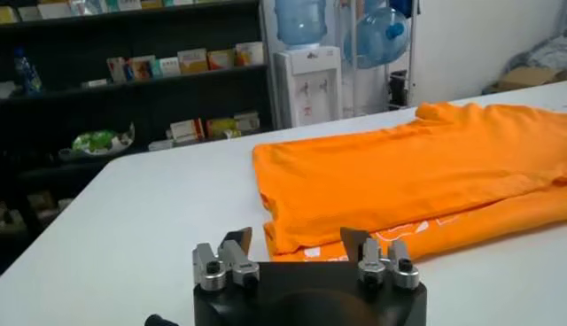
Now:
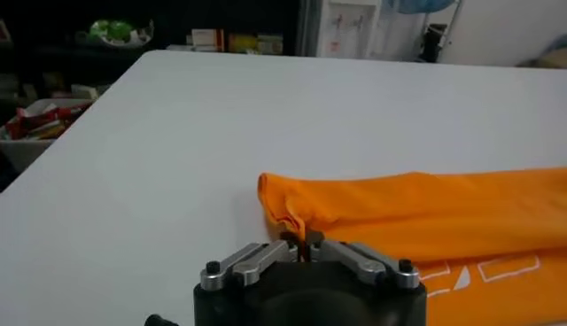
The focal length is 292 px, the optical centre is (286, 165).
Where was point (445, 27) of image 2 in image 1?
[405, 72]
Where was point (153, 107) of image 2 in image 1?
[112, 222]
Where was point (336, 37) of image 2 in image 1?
[306, 103]
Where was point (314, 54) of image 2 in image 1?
[290, 123]
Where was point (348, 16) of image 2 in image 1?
[313, 82]
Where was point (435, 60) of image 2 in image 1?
[405, 102]
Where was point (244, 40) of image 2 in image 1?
[221, 123]
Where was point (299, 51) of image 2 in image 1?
[275, 123]
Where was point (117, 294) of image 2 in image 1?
out of view
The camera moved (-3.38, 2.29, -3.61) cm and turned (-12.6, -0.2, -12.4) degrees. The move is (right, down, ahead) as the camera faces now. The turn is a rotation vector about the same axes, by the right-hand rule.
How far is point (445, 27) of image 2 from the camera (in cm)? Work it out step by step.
In image 1: (405, 72)
Lens distortion: small
Corrected for the turn = (405, 72) rotated by (12.6, 0.2, 12.4) degrees = (443, 27)
Shift in x = 443 - 445 = -2 px, too small to triangulate
Depth ≈ 174.7 cm
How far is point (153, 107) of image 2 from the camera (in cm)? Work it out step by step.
In image 1: (112, 222)
Lens distortion: small
Corrected for the turn = (112, 222) rotated by (12.6, 0.2, 12.4) degrees = (113, 119)
Shift in x = 113 - 153 = -40 px
Pixels from centre = 113 - 286 = -173 px
Depth = (focal length × move right - pixels from centre × move ahead) / shift = (292 × (-3.38) - (-173) × (-3.61)) / (-40) = (-986.96 - 624.53) / (-40) = -1611.49 / (-40) = 40.3 cm
